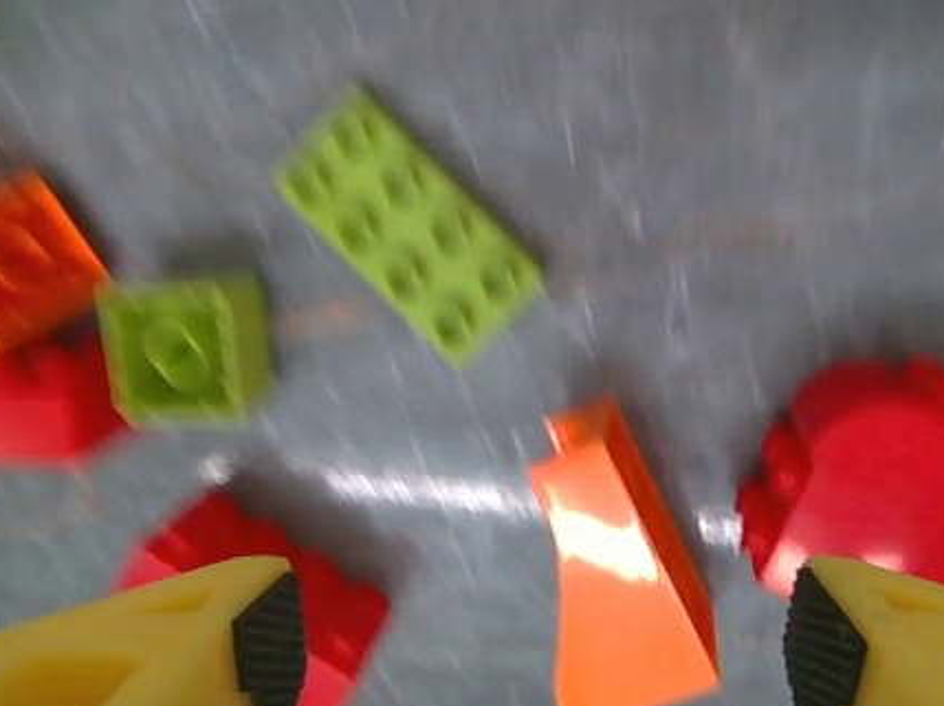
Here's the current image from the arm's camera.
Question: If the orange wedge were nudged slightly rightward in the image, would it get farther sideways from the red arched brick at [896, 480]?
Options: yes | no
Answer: no

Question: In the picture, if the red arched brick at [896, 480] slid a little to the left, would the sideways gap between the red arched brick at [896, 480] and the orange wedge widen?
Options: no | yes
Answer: no

